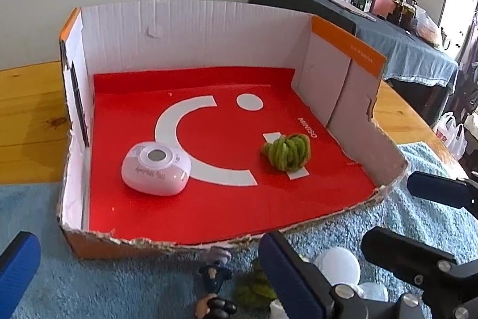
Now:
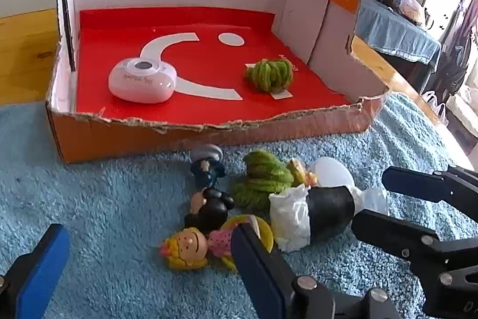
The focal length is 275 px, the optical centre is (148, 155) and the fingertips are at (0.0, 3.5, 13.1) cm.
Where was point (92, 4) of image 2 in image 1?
[105, 68]
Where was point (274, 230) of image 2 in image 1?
out of view
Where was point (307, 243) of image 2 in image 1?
out of view
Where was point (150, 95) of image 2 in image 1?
[163, 189]
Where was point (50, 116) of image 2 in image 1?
[62, 231]
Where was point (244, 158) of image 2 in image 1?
[251, 261]
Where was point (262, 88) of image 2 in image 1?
[279, 168]
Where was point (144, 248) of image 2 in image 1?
out of view
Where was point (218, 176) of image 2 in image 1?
[224, 279]
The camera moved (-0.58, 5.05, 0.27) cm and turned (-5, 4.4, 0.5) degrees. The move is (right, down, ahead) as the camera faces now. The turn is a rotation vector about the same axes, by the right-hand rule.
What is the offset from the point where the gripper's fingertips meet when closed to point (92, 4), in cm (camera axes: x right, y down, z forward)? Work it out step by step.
Same point in image 1: (105, 68)
Lens distortion: too large to triangulate
Depth ~ 27.4 cm
Right of the camera ~ -6.5 cm
Down from the camera ~ -17.2 cm
From the fingertips = (right, down, depth) - fingertips = (-6.5, -17.2, 27.4) - (0.0, 3.5, 13.1) = (-6.5, -20.7, 14.3) cm
If I closed now, would that point be between the fingertips? no
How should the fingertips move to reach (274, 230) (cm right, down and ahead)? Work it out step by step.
Same point in image 1: out of view, so can't triangulate
Depth ~ 13.4 cm
Right of the camera ~ 6.8 cm
Down from the camera ~ 4.0 cm
From the fingertips = (right, down, depth) - fingertips = (6.8, 4.0, 13.4) - (0.0, 3.5, 13.1) = (6.8, 0.5, 0.3) cm
If I closed now, would that point be between the fingertips? no
